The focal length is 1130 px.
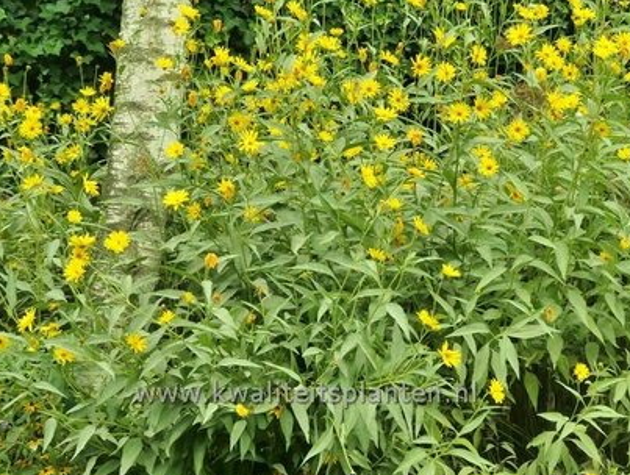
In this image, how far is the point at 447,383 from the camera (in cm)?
244

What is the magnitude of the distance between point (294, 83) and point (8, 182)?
174cm

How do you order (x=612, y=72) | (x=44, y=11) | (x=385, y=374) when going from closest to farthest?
(x=385, y=374), (x=612, y=72), (x=44, y=11)

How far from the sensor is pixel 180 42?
3315 mm

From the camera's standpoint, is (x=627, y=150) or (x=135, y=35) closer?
(x=627, y=150)

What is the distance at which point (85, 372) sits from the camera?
2.65m

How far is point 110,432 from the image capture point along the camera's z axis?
8.19ft

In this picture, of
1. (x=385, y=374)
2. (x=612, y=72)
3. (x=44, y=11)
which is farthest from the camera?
(x=44, y=11)

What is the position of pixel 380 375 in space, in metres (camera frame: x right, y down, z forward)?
(0.14, 0.28, 2.33)

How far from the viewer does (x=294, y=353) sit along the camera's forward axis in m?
2.49

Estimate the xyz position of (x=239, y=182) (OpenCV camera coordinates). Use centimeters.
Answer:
(-18, -13, 268)

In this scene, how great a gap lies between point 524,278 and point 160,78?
1.22m

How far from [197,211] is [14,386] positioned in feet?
1.92

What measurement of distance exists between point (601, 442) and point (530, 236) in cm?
58

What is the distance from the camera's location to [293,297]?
8.30 feet

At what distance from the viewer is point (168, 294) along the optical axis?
2.52 meters

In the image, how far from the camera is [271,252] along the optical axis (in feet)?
8.88

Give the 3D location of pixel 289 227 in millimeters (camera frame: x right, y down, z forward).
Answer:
(-60, -25, 2715)

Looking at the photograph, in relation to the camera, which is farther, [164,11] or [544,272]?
[164,11]

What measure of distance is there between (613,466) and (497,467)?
10.7 inches

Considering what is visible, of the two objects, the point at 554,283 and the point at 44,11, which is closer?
the point at 554,283

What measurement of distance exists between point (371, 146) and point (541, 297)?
592 millimetres

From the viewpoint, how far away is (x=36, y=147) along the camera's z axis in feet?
10.9
